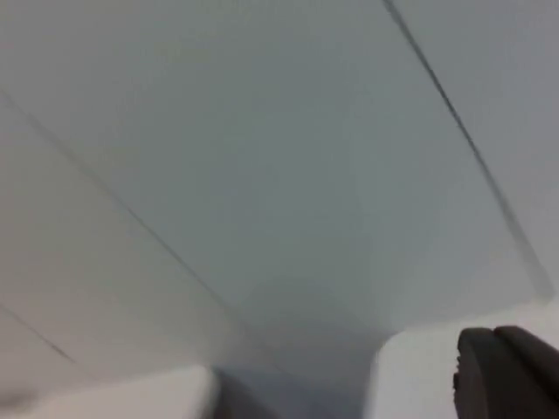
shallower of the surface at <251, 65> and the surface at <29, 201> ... The surface at <251, 65>
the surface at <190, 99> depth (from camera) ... 0.502 metres
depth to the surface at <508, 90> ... 0.450 metres
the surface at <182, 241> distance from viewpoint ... 0.645 metres
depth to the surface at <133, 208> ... 0.615 metres
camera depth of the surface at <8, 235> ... 0.689 metres
